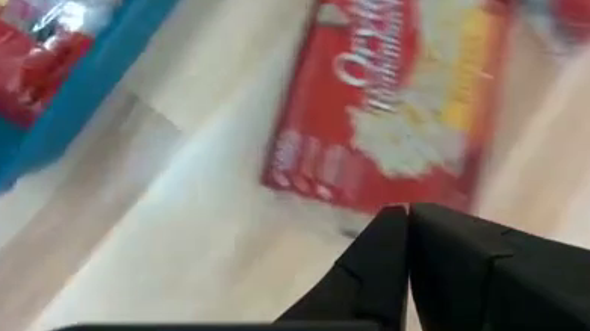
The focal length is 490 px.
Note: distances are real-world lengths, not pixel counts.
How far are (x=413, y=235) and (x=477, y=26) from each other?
181 millimetres

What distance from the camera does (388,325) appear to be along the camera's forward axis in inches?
2.27

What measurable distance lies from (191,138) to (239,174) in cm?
2.7

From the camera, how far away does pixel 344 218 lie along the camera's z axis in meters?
0.223

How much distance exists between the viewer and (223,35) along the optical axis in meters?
0.234

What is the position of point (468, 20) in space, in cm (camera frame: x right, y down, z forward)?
(8.6, -7.2, 23.2)

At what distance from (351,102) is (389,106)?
0.019 m

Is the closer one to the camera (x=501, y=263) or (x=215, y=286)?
(x=501, y=263)

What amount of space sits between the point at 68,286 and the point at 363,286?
7.03 inches

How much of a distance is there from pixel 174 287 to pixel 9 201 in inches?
2.88

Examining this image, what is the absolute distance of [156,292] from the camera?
21.8 cm

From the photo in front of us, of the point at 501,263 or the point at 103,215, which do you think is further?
the point at 103,215

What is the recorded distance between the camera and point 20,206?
21.2 centimetres

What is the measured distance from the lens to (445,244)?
77mm

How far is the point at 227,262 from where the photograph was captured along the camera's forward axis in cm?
22.4

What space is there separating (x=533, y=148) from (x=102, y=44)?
21.8 cm

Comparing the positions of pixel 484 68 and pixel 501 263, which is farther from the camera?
pixel 484 68

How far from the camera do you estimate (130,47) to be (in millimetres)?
204

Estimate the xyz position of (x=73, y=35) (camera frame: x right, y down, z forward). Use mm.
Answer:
(-81, -48, 189)

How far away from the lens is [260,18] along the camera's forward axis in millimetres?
238

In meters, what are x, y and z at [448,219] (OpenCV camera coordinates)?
(0.028, 0.010, 0.088)
